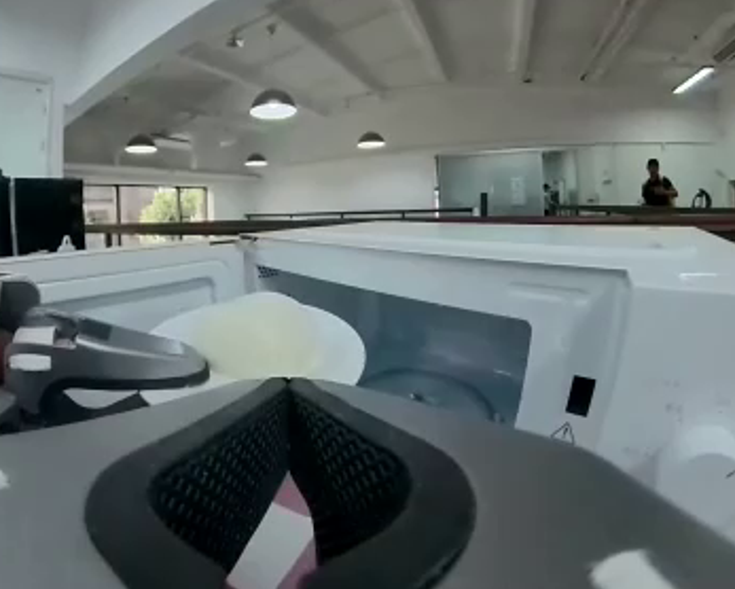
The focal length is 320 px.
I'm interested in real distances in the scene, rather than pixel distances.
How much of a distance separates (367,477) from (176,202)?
206.92 inches

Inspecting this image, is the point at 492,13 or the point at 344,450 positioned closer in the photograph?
the point at 344,450

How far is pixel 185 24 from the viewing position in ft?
3.92

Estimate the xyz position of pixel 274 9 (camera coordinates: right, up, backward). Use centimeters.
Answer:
(-80.3, 279.6, -227.0)

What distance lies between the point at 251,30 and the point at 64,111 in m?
2.18

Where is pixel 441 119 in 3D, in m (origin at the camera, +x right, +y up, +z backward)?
(1.340, 2.793, -4.835)

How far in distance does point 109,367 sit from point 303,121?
532.3 cm

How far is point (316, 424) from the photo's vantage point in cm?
10.1

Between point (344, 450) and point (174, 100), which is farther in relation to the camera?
point (174, 100)

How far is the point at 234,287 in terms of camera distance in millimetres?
337

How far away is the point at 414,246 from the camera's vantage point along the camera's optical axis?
0.22 metres

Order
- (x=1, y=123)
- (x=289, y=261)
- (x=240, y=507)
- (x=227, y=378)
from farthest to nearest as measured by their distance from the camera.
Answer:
(x=1, y=123) > (x=289, y=261) > (x=227, y=378) > (x=240, y=507)

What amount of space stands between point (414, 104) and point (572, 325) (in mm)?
5714

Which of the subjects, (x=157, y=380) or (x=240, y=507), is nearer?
(x=240, y=507)

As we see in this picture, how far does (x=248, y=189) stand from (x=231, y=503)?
5.39 meters

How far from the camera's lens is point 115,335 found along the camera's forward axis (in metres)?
0.15

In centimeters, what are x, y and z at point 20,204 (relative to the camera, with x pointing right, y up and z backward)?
(-154.1, 31.1, -87.5)

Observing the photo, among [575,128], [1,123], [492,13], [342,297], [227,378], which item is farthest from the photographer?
[575,128]

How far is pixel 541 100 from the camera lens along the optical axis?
4333 millimetres

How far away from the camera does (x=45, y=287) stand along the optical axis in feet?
0.61

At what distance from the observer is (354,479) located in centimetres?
8.9

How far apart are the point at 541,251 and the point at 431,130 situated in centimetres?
553.0

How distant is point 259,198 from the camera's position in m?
4.88
